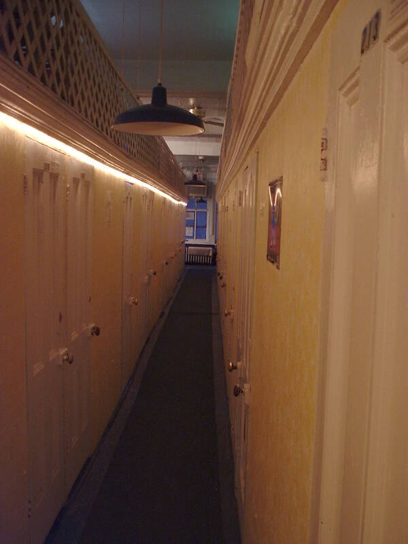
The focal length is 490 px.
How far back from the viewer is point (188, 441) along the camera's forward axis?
457cm

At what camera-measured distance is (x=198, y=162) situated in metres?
19.5

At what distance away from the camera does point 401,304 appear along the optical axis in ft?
2.24

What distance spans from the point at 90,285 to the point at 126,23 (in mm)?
3650

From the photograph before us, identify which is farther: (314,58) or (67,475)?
(67,475)

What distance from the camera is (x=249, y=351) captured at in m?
2.99

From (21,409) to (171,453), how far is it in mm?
2219

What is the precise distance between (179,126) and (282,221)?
1.36 meters

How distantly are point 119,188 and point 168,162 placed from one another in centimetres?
523

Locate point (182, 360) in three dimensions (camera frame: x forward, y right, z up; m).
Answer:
(7.13, -0.31, -1.29)

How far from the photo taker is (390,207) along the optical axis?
688 millimetres

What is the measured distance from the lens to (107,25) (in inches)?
234

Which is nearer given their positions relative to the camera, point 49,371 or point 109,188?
point 49,371

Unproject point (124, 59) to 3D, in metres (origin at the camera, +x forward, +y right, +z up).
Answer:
(7.04, -1.14, 3.06)

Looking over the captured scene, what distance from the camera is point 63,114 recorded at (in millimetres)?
2623

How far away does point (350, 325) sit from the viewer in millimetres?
940

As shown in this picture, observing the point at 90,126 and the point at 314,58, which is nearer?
the point at 314,58

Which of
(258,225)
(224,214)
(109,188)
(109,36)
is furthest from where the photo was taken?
(224,214)

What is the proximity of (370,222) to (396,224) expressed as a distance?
0.07 metres

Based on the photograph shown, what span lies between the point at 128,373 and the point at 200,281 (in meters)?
10.4

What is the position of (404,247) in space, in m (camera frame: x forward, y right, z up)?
(0.68, 0.28, 0.03)

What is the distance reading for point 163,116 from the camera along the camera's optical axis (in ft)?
8.75

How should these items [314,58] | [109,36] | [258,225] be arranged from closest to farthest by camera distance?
1. [314,58]
2. [258,225]
3. [109,36]
